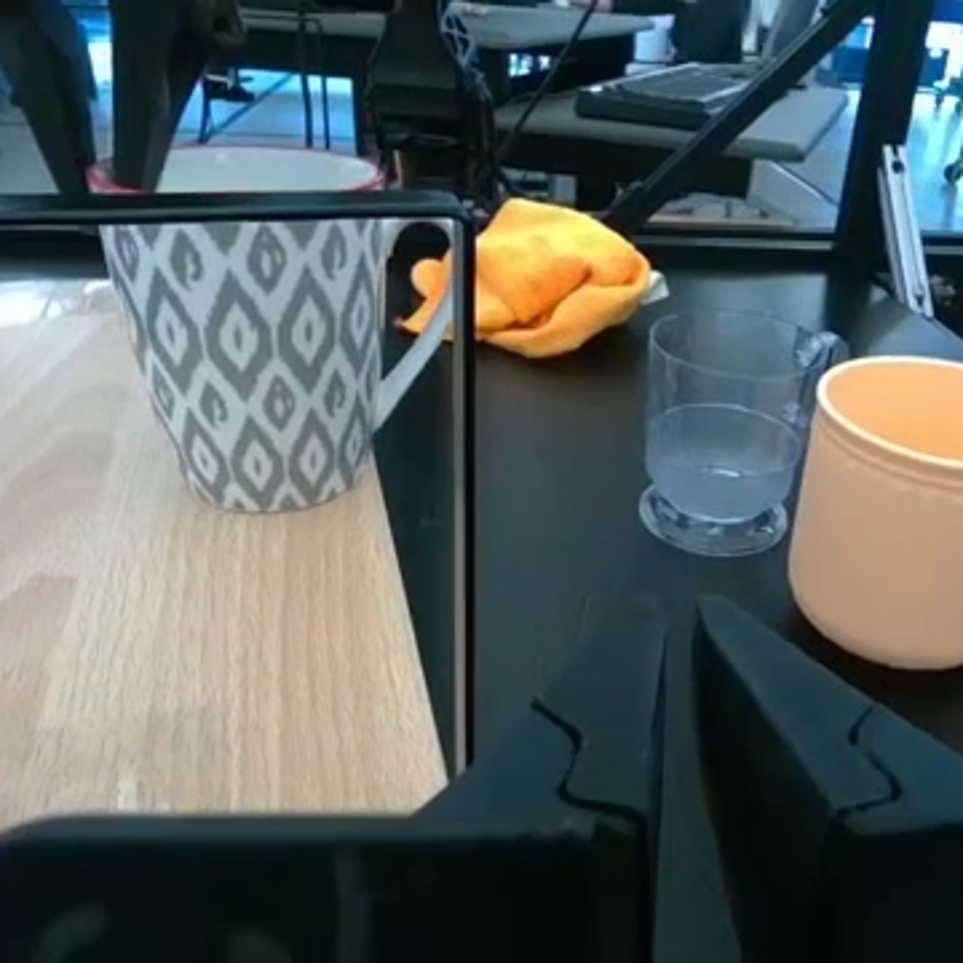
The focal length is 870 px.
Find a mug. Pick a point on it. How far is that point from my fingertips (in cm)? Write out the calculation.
Where the fingertips would meet: pixel (678, 641), depth ~ 11.0 cm
Mug: pixel (921, 472), depth ~ 25.9 cm
Forward = object depth - fingertip depth = 25.9 - 11.0 = 14.9 cm
Right of the fingertips ~ 8.7 cm
Down from the fingertips ~ -2.4 cm
Straight-line distance = sqrt(forward**2 + right**2 + down**2) = sqrt(14.9**2 + 8.7**2 + (-2.4)**2) = 17.4 cm
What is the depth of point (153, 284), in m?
0.242
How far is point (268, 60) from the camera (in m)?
1.039
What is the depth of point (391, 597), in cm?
24.8
